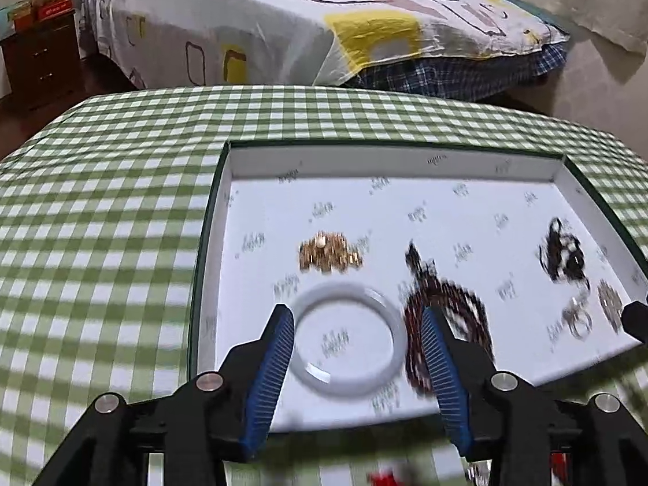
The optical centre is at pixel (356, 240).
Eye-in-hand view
In inches, what is the displacement from the camera's optical center to the gold charm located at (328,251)? Use the axes x right, y down, z forward. Answer: (-0.8, 0.7, 9.3)
